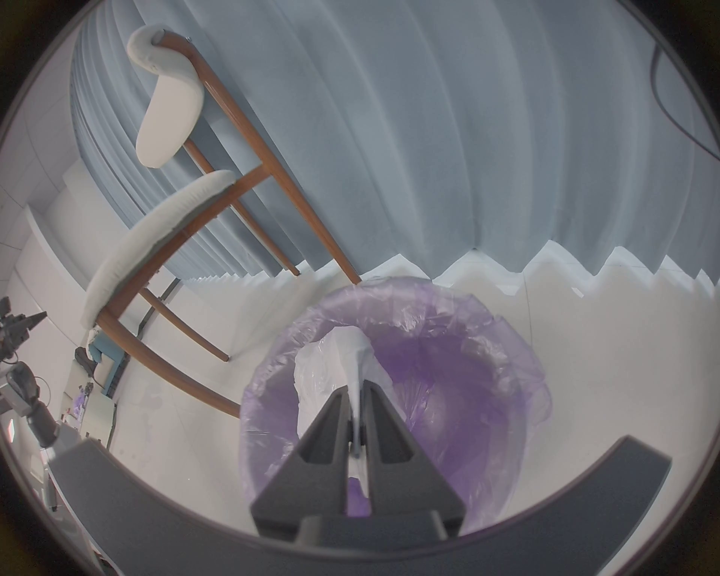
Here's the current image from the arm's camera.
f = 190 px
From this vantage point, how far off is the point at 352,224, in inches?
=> 18.0
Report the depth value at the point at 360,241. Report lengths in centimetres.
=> 48.8
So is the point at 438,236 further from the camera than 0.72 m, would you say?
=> no
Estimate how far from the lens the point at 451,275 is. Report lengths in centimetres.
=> 45.2
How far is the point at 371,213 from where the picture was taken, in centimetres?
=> 45.5
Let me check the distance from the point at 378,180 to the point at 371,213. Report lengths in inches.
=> 3.9
